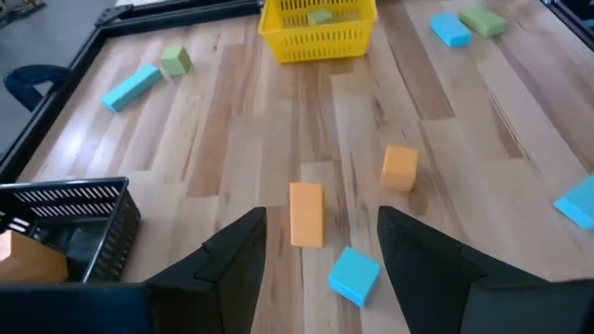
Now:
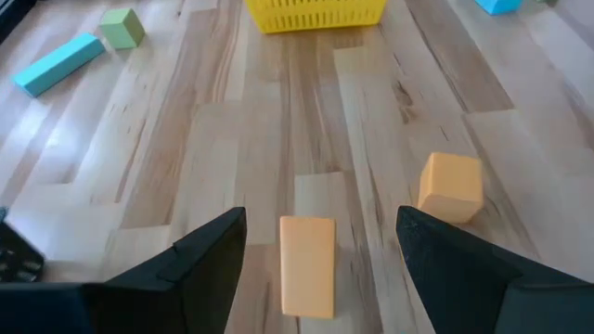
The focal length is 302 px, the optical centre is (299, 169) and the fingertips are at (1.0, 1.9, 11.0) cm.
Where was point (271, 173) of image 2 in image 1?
[285, 163]
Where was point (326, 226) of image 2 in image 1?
[317, 190]
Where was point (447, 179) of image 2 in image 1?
[397, 162]
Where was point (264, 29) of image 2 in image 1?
[280, 59]
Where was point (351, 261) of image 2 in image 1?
[335, 215]
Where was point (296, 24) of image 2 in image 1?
[303, 56]
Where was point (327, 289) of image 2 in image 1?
[318, 227]
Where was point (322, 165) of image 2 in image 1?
[319, 157]
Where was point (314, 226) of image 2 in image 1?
[310, 189]
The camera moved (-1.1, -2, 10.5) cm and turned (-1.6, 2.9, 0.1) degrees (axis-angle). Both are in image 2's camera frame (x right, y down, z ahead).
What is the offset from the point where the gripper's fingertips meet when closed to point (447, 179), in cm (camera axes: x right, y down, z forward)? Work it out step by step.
Match in image 1: (397, 162)
Lens distortion: small
With the camera's turn undone = (397, 162) rotated by (1.6, -2.9, -0.1) degrees = (380, 154)
Disparity in x = 380 - 447 = -67 px
Pixels from centre = 380 - 299 = 81 px
Depth = (focal length · move right - pixels from centre · move ahead) / disparity = (302 · (-1.1) - 81 · 10.5) / (-67) = (-332.2 - 850.5) / (-67) = -1182.7 / (-67) = 17.7 cm
Right of the camera = (x - centre x) · depth / focal length = (447 - 299) · 17.7 / 302 = 8.7 cm
Down from the camera = (y - centre y) · depth / focal length = (179 - 169) · 17.7 / 302 = 0.6 cm
From the fingertips = (right, down, depth) - fingertips = (8.7, 0.6, 17.7) - (1.0, 1.9, 11.0) = (7.7, -1.3, 6.7) cm
Would closing now pinch that exact spot? no
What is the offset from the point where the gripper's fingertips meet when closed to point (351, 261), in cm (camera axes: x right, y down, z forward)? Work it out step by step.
Match in image 1: (335, 215)
Lens distortion: small
With the camera's turn undone = (335, 215) rotated by (1.6, -2.9, -0.1) degrees = (320, 206)
Disparity in y = 206 - 261 = -55 px
Pixels from centre = 206 - 169 = 37 px
Depth = (focal length · move down - pixels from centre · move ahead) / disparity = (302 · (-2) - 37 · 10.5) / (-55) = (-604 - 388.5) / (-55) = -992.5 / (-55) = 18.0 cm
Right of the camera = (x - centre x) · depth / focal length = (351 - 299) · 18.0 / 302 = 3.1 cm
Down from the camera = (y - centre y) · depth / focal length = (261 - 169) · 18.0 / 302 = 5.5 cm
From the fingertips = (right, down, depth) - fingertips = (3.1, 5.5, 18.0) - (1.0, 1.9, 11.0) = (2.1, 3.6, 7.0) cm
Would closing now pinch that exact spot? no
